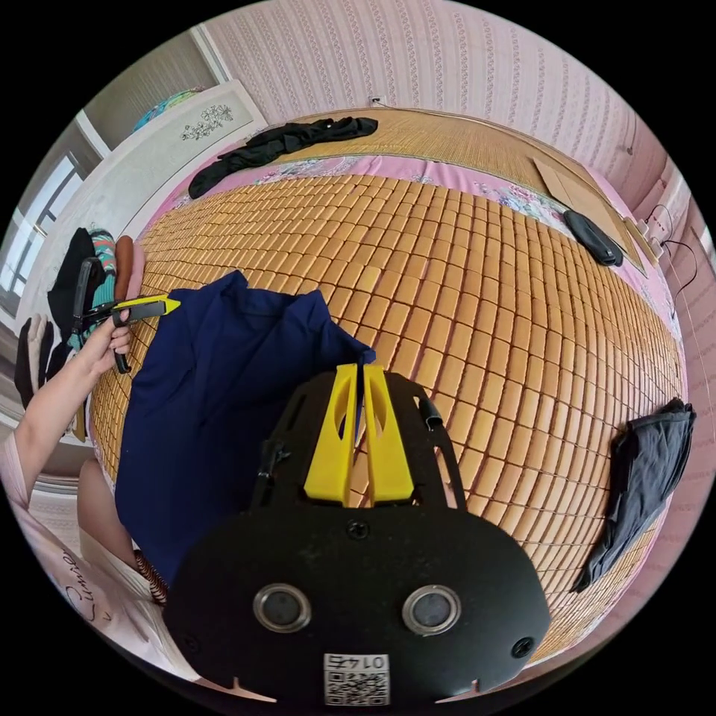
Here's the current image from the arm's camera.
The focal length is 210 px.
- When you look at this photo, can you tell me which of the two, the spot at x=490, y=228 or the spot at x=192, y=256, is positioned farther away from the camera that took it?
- The spot at x=192, y=256.
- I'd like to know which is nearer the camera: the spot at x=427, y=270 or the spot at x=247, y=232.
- The spot at x=427, y=270.
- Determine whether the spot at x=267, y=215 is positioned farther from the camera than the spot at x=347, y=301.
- Yep.
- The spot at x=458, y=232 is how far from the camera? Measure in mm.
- 246 mm.
